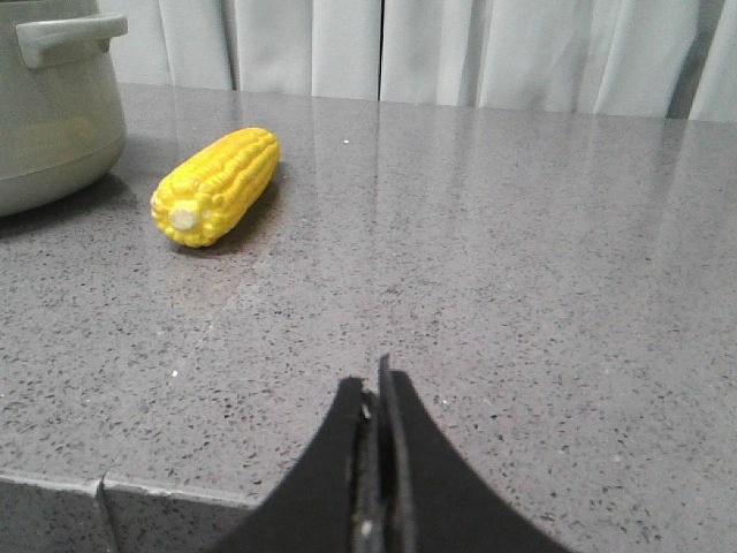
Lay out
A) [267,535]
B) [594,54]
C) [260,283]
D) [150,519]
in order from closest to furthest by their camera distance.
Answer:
[267,535] < [150,519] < [260,283] < [594,54]

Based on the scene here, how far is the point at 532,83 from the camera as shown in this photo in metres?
0.704

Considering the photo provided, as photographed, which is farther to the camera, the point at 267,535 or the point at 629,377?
the point at 629,377

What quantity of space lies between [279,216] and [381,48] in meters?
0.404

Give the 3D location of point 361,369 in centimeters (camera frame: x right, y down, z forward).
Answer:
(-0.2, 4.7, 25.1)

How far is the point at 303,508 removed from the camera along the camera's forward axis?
0.070 m

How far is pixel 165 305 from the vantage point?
0.291 metres

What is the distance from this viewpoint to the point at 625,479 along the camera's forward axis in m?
0.200

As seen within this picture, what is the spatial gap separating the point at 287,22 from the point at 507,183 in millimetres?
402

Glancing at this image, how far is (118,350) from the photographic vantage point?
257 mm

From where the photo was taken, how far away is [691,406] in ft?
0.772

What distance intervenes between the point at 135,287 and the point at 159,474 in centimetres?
13.5

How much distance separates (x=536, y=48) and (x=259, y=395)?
1.968ft

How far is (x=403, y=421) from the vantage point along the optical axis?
92mm

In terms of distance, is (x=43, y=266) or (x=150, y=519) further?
(x=43, y=266)

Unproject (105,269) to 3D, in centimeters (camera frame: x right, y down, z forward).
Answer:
(-14.7, 0.3, 32.4)

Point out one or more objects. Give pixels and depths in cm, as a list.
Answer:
- pot (52, 110): 35.1 cm

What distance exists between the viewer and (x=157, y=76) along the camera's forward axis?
0.772 meters
